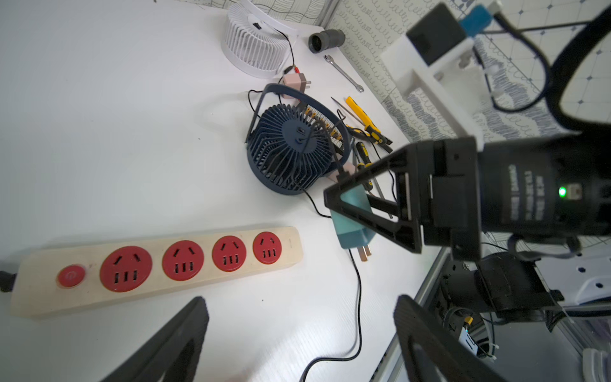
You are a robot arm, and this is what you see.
The separation between the fingertips and the navy fan located at (291, 149) measures 23.8 cm.
Relative to my fingers, the teal adapter located at (352, 231) is on my right.
In the gripper's forward direction, the gap from the tips to the teal adapter located at (352, 231) measures 9.8 cm.
